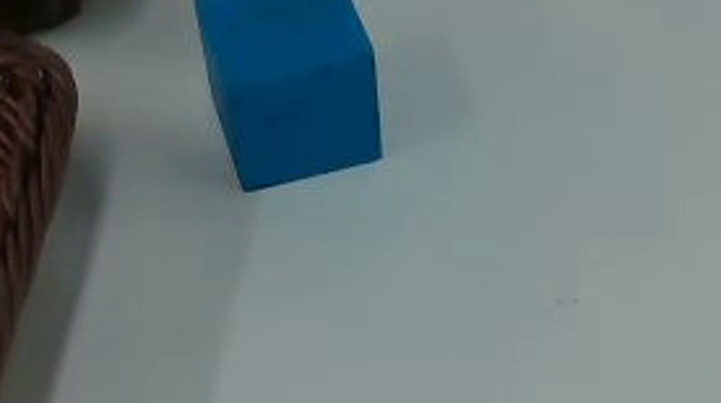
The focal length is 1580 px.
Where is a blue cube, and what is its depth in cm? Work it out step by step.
Pixel: (287, 48)
Edge pixels: (212, 93), (374, 54)
Apparent size = sqrt((374 - 212)**2 + (93 - 54)**2) = 167 px
Real size ~ 5.2 cm
Distance from the camera = focal length * real size / apparent size = 1580 * 5.2 / 167 = 49.2 cm
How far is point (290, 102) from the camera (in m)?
0.499
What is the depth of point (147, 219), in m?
0.518
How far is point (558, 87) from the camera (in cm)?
55.1
